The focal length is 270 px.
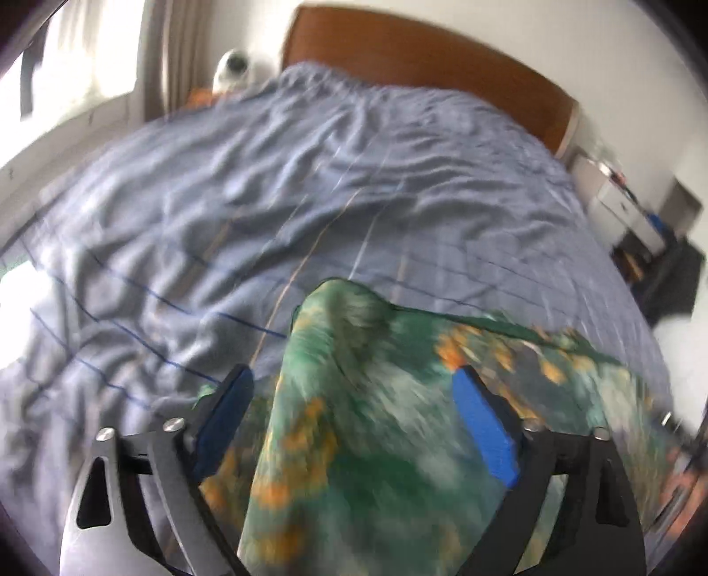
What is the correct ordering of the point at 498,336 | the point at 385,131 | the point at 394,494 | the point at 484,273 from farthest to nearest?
the point at 385,131
the point at 484,273
the point at 498,336
the point at 394,494

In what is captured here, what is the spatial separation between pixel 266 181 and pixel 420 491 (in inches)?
15.47

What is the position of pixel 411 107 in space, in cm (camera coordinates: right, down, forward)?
(27.6, -86.0, 102.6)

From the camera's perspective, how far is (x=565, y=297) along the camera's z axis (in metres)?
0.370

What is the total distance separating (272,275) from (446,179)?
46.9 cm

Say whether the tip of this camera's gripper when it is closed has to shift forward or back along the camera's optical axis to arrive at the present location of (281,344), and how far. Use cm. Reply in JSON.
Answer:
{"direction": "forward", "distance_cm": 7.7}

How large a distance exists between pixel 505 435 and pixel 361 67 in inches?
66.63

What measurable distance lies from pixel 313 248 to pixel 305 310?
128mm

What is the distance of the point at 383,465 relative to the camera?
0.121m

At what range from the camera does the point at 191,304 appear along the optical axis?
208mm

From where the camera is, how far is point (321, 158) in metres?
0.460

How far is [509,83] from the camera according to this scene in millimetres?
1026

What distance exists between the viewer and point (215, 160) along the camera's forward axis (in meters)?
0.380

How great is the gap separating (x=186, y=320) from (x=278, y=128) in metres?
0.546

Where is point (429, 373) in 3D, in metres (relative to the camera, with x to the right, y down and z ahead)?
(0.049, 0.049, 0.163)

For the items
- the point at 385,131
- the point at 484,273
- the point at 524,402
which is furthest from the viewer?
the point at 385,131

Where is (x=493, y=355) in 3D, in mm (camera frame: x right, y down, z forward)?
(104, 44, 179)

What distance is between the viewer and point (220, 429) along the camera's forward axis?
0.072 m

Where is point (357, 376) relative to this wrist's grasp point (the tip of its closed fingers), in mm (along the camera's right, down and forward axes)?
(4, 11, 19)

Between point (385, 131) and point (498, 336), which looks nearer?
point (498, 336)

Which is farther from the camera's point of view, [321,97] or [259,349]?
[321,97]

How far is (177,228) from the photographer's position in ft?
0.783

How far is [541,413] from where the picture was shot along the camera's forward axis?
0.503 ft

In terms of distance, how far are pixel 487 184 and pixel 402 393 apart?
67.6 cm

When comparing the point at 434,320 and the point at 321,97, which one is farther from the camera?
the point at 321,97

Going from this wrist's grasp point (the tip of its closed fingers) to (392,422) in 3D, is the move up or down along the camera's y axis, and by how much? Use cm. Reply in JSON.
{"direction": "down", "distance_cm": 3.5}

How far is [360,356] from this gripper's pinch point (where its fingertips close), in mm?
29
